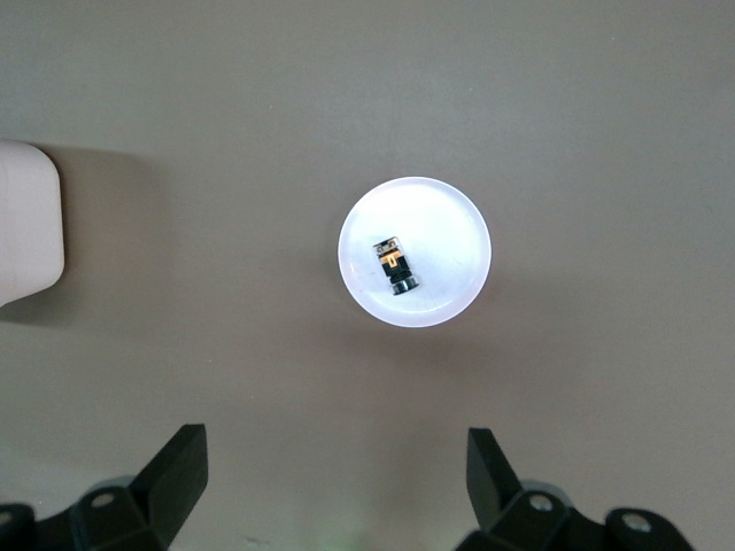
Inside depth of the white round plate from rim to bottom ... 1.3 cm
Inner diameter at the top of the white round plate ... 17.2 cm
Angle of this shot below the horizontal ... 78°
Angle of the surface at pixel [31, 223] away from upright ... 12°
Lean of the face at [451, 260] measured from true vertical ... 88°
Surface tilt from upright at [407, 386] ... 90°
